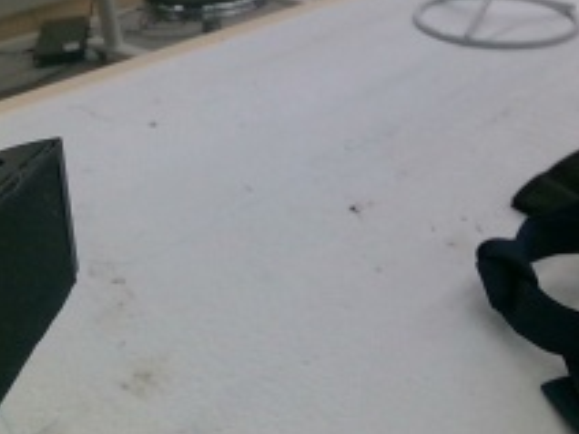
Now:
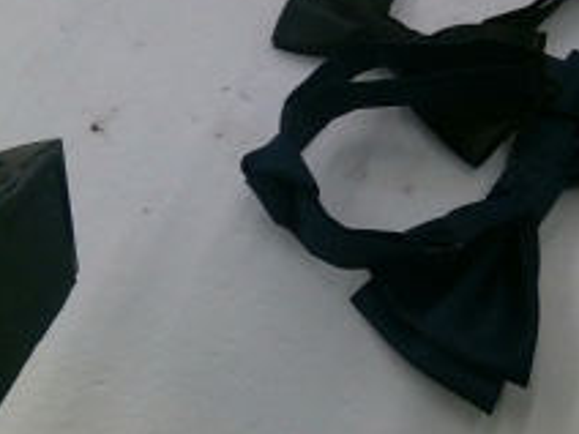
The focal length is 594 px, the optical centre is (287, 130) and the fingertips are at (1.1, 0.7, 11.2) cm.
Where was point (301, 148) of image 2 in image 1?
[528, 259]
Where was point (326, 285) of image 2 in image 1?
[520, 370]
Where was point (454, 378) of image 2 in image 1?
out of view
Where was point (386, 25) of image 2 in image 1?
out of view
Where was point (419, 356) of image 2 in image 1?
out of view
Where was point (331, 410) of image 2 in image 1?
out of view
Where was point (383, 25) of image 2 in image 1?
out of view
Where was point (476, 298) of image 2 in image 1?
out of view
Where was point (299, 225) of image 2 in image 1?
[513, 306]
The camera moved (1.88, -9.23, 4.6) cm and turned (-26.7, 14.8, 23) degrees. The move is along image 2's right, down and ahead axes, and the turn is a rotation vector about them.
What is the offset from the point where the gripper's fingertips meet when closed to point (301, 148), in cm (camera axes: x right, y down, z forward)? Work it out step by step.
Same point in image 1: (528, 259)
Lens distortion: small
Without the rotation = (528, 259) rotated by (26.7, -14.8, -23) degrees = (345, -89)
Disparity in y = -89 - 148 = -237 px
Pixels from centre = -89 - 130 = -219 px
Depth = (focal length × move down - pixels from centre × move ahead) / disparity = (594 × (-9.23) - (-219) × 4.6) / (-237) = (-5482.62 - (-1007.4)) / (-237) = -4475.22 / (-237) = 18.9 cm
Right of the camera = (x - centre x) × depth / focal length = (301 - 287) × 18.9 / 594 = 0.4 cm
Down from the camera = (y - centre y) × depth / focal length = (148 - 130) × 18.9 / 594 = 0.6 cm
Offset = (right, down, depth) - fingertips = (0.4, 0.6, 18.9) - (1.1, 0.7, 11.2) = (-0.7, -0.1, 7.7) cm
If I closed now, would that point be between the fingertips? no
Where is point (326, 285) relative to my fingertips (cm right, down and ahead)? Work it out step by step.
Same point in image 1: (520, 370)
Lens distortion: small
Without the rotation = (520, 370) rotated by (26.7, -14.8, -23) degrees = (365, 13)
Disparity in y = 13 - 285 = -272 px
Pixels from centre = 13 - 130 = -117 px
Depth = (focal length × move down - pixels from centre × move ahead) / disparity = (594 × (-9.23) - (-117) × 4.6) / (-272) = (-5482.62 - (-538.2)) / (-272) = -4944.42 / (-272) = 18.2 cm
Right of the camera = (x - centre x) × depth / focal length = (326 - 287) × 18.2 / 594 = 1.2 cm
Down from the camera = (y - centre y) × depth / focal length = (285 - 130) × 18.2 / 594 = 4.7 cm
Offset = (right, down, depth) - fingertips = (1.2, 4.7, 18.2) - (1.1, 0.7, 11.2) = (0.1, 4.0, 7.0) cm
If I closed now, would that point be between the fingertips? no
